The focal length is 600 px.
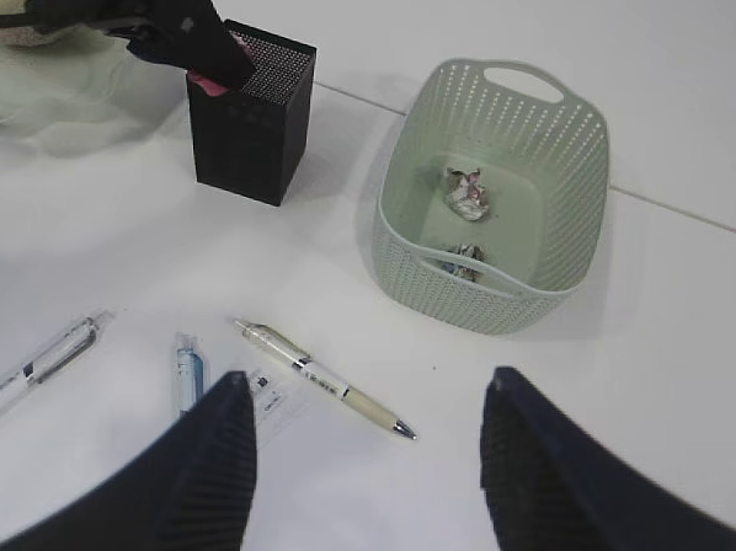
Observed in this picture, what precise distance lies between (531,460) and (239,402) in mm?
48

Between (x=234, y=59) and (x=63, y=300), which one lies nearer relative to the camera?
(x=234, y=59)

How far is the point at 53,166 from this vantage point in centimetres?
48.4

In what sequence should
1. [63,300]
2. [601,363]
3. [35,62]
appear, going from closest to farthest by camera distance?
[63,300], [601,363], [35,62]

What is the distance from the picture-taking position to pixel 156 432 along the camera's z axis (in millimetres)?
386

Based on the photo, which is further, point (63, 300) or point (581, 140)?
point (581, 140)

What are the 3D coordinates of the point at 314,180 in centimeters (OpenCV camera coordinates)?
(-4.6, -8.2, 51.9)

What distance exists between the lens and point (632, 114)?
24.86 inches

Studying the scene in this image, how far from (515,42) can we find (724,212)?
0.282 meters

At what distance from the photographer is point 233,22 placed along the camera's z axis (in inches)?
17.71

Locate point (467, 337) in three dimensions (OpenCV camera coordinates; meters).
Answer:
(0.075, 0.047, 0.456)

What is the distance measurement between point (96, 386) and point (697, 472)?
1.344 feet

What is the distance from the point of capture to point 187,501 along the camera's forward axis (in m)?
0.078

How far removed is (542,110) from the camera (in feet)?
1.665

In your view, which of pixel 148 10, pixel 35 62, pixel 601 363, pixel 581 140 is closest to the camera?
pixel 148 10

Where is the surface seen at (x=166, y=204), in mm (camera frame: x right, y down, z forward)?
(-160, -56, 481)

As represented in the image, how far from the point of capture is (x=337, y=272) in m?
0.471

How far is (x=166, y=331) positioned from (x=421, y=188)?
242mm

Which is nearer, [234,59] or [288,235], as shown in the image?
[234,59]

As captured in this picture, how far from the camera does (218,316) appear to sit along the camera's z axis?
1.424ft

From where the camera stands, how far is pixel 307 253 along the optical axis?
1.561ft

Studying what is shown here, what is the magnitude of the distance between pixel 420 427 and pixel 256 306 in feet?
0.475

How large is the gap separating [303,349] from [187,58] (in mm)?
207
